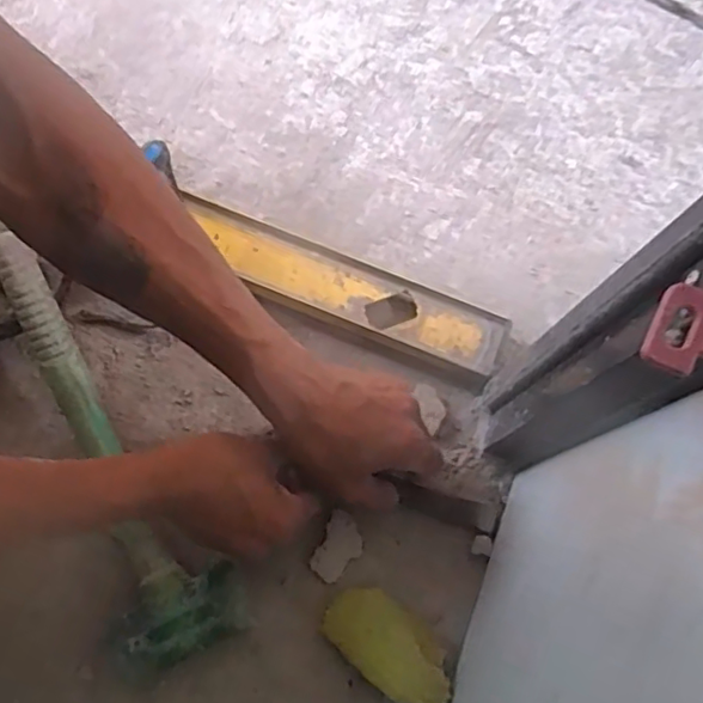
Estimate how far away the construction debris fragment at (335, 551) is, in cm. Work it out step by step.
Edges: (353, 518), (323, 582)
Real size ~ 5.0 cm
Size in pixels = sqrt((353 - 323)**2 + (582 - 518)**2) = 71 px
Focal length ~ 680 px
Depth = focal length * real size / size in pixels = 680 * 5.0 / 71 = 47.9 cm
